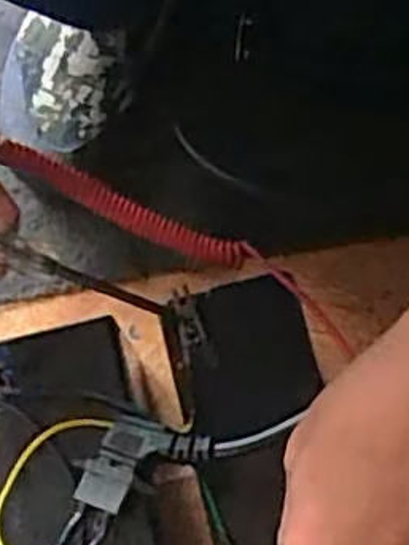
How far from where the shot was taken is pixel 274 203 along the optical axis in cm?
65.5

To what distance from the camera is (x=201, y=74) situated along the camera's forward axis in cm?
65.2

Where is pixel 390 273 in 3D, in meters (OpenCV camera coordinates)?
(0.132, 0.001, 0.643)

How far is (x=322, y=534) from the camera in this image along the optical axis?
0.342m

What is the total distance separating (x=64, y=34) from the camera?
612 millimetres

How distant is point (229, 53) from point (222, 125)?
0.167 feet

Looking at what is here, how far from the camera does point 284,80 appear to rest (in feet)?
2.135

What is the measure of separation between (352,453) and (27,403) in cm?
18.3

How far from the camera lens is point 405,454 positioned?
0.327m

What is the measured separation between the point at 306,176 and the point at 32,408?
28.9cm

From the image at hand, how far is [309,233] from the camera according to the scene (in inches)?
25.69

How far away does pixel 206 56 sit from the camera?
2.133 feet

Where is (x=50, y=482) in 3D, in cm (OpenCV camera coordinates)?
(-7.3, 10.0, 44.0)

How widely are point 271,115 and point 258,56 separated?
4.2 centimetres

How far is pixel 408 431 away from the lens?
1.069 feet

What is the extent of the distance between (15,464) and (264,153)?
1.005ft

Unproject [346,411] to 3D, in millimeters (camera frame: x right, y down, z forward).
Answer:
(53, 52, 339)
